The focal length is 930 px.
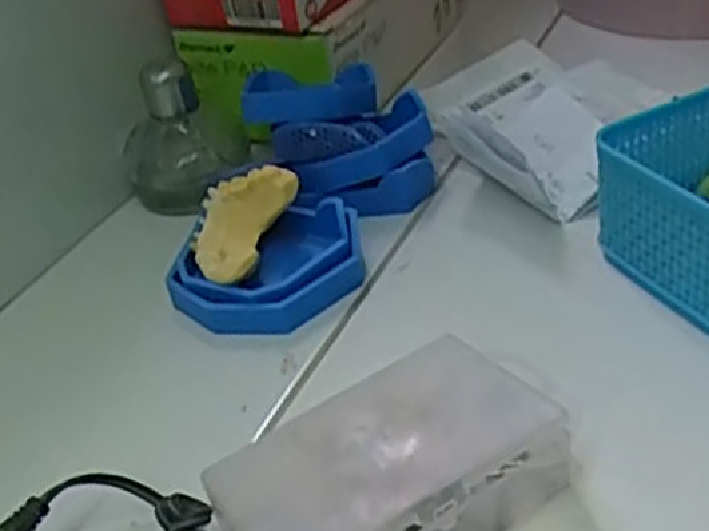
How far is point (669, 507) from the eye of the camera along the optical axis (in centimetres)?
33.5

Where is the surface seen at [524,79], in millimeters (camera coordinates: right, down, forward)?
(105, -116, 577)

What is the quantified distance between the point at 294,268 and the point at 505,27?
0.404 m

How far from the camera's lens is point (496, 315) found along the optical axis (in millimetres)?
430

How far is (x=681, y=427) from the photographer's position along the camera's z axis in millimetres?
358

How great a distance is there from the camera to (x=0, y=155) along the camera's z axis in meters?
0.586

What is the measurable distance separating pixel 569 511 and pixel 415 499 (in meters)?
0.068

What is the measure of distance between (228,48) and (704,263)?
12.76 inches

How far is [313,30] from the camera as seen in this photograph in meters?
0.551

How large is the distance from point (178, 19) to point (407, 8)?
6.49 inches

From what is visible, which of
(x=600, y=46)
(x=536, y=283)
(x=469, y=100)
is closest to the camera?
(x=536, y=283)

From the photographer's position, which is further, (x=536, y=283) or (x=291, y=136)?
(x=291, y=136)

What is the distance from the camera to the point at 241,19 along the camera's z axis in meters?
0.557

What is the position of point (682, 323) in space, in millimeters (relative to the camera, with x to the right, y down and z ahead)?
(145, 26, 411)

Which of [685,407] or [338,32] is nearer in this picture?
[685,407]

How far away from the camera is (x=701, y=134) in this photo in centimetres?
46.1

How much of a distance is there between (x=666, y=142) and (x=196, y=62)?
296 mm

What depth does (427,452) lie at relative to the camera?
32.1cm

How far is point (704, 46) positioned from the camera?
65.1cm

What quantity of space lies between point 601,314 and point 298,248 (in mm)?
157

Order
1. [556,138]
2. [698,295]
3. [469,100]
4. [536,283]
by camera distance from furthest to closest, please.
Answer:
[469,100], [556,138], [536,283], [698,295]

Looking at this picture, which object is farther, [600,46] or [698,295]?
[600,46]

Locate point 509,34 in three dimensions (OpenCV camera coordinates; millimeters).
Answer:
(129, -193, 777)
